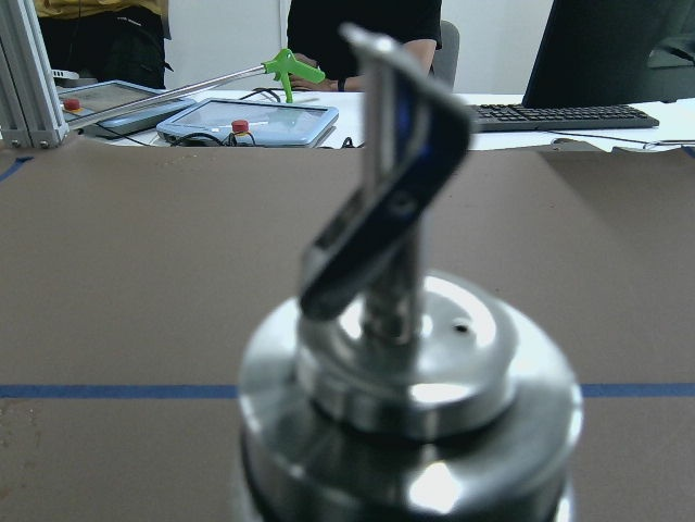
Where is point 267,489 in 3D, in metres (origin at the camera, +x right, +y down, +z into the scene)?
(-0.020, 0.056, 0.121)

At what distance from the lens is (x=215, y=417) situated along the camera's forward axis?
0.273 meters

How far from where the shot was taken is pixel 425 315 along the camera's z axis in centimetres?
13.3

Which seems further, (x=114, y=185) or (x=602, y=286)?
(x=114, y=185)

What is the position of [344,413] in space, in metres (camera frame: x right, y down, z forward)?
(-0.001, 0.037, 0.119)

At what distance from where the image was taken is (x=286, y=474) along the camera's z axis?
0.116m

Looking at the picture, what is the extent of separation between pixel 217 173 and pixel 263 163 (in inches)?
2.19

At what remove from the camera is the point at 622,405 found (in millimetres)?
287

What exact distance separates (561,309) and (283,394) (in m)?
0.288

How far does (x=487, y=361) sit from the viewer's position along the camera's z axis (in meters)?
0.120

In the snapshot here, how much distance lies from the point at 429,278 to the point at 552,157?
21.42 inches

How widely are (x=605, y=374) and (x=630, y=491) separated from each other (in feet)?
0.265

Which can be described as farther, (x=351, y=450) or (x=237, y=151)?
(x=237, y=151)

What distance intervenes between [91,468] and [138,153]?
0.437 m

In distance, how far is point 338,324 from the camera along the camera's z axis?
5.11 inches

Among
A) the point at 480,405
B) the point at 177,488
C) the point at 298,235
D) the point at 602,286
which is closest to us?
the point at 480,405

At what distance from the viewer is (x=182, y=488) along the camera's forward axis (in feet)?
0.778

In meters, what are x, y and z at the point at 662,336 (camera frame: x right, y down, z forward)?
(0.212, 0.052, 0.339)

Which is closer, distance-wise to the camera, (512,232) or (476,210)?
(512,232)

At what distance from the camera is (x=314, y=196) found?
0.512 metres

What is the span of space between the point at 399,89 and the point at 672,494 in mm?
247

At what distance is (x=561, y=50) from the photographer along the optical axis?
635 millimetres

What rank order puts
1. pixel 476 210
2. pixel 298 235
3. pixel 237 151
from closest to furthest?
pixel 298 235 < pixel 476 210 < pixel 237 151
